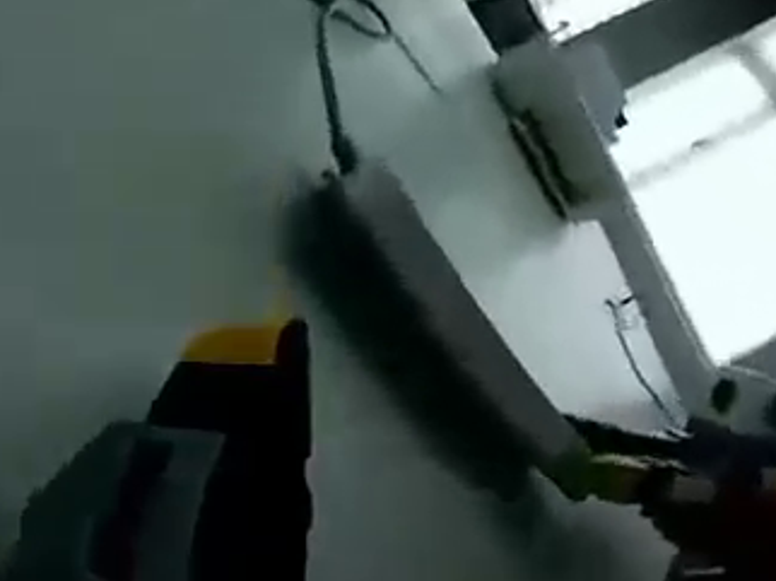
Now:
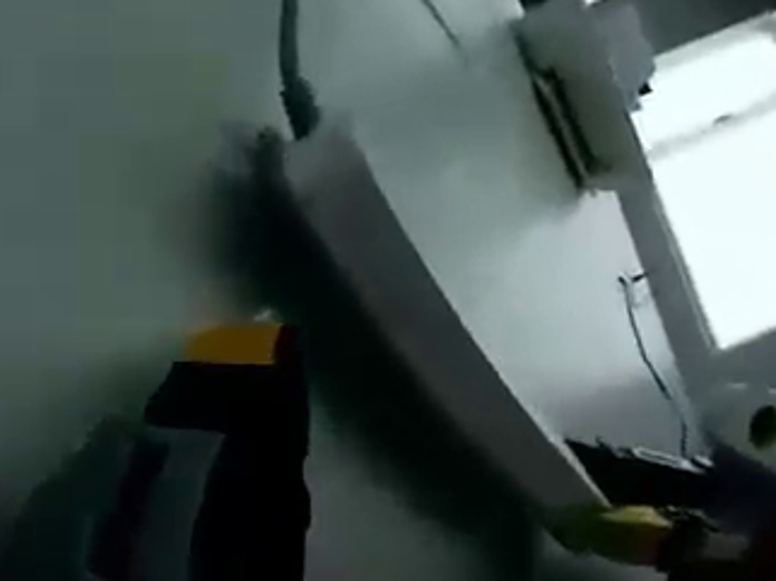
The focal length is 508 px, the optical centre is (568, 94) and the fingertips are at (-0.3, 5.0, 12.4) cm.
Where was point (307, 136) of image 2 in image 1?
[352, 172]
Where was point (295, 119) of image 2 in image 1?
[342, 159]
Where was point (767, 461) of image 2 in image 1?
[729, 424]
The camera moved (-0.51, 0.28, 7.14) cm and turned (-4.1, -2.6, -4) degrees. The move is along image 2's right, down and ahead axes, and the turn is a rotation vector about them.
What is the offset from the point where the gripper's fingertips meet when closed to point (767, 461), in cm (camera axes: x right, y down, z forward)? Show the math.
Match in image 1: (729, 424)
Lens distortion: too large to triangulate
Depth by eye ≈ 21.2 cm
Right of the camera ≈ 11.1 cm
Down from the camera ≈ 20.6 cm
Offset = (right, down, depth) − fingertips = (11.1, 20.6, 21.2) − (-0.3, 5.0, 12.4) = (11.4, 15.6, 8.8) cm
Between the fingers? no
